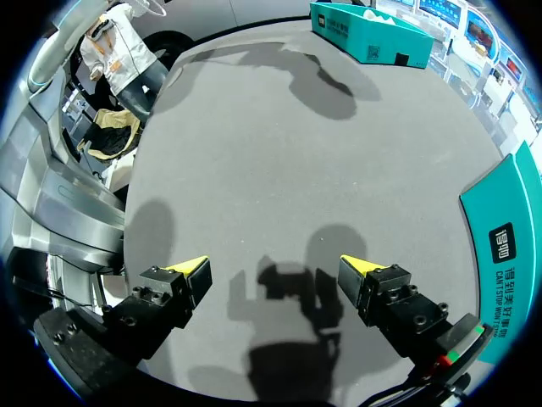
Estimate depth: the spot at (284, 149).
26.6 cm
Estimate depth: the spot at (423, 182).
20.8 cm
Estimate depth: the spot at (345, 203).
21.9 cm
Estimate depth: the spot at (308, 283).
19.0 cm
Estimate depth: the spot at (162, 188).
28.0 cm
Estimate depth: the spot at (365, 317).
6.5 cm
